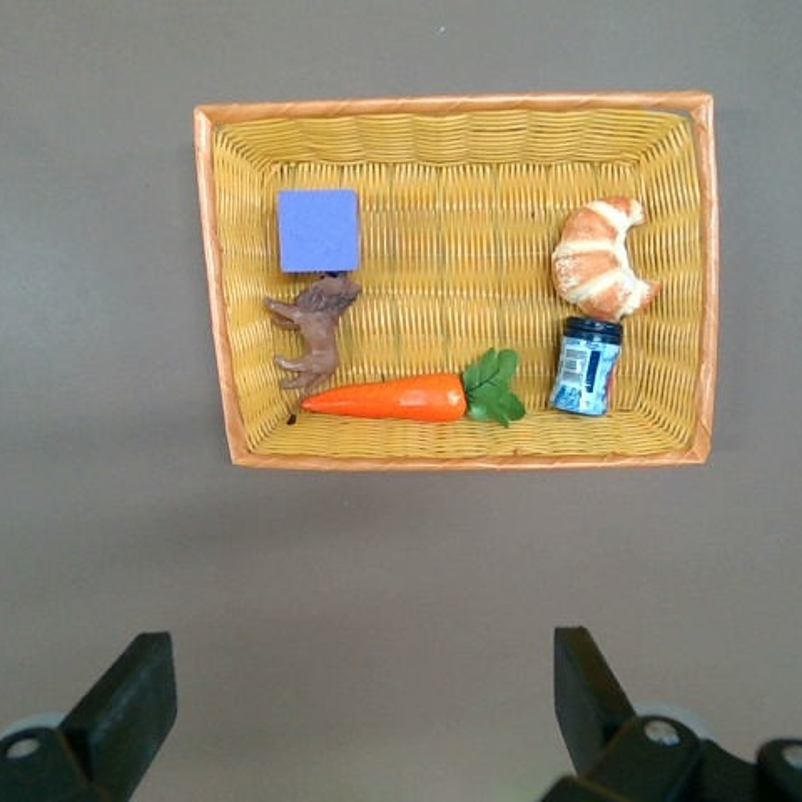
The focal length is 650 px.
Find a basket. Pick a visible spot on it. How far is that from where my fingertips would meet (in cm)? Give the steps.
Where the fingertips would meet: at (367, 639), depth ≈ 16.4 cm
Basket: at (470, 184), depth ≈ 54.9 cm
Ahead = object depth − fingertip depth = 54.9 − 16.4 = 38.5 cm
Right of the fingertips ≈ 6.2 cm
Down from the fingertips ≈ -24.6 cm
Total distance = √(ahead² + right² + down²) = √(38.5² + 6.2² + (-24.6)²) = 46.1 cm
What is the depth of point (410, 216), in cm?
55.3
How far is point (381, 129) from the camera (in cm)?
50.1
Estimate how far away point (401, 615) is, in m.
0.613
